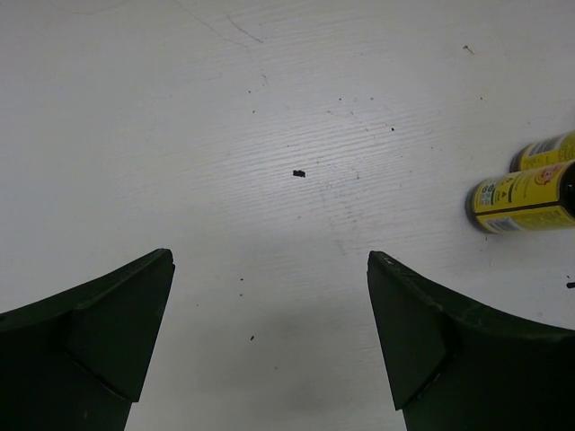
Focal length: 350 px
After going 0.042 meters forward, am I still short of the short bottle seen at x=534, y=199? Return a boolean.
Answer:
True
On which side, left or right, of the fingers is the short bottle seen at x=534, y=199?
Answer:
right
